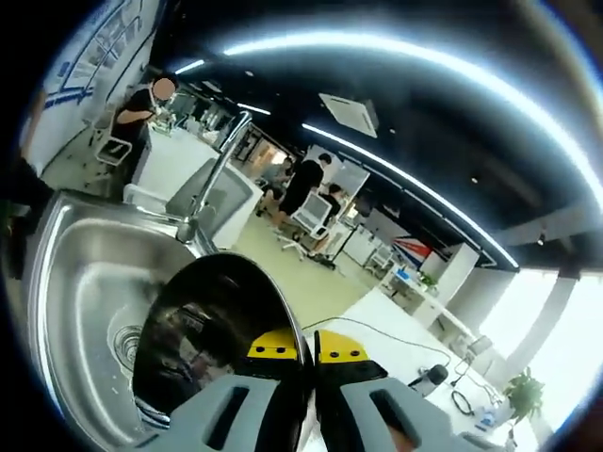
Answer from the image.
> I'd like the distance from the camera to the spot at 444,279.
About 373.3 centimetres.
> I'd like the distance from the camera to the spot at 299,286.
About 237.0 centimetres.
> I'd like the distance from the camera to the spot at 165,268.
About 34.7 centimetres.
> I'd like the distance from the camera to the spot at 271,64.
About 267.1 centimetres.
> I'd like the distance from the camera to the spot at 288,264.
About 278.9 centimetres.
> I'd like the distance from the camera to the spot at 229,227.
About 187.9 centimetres.
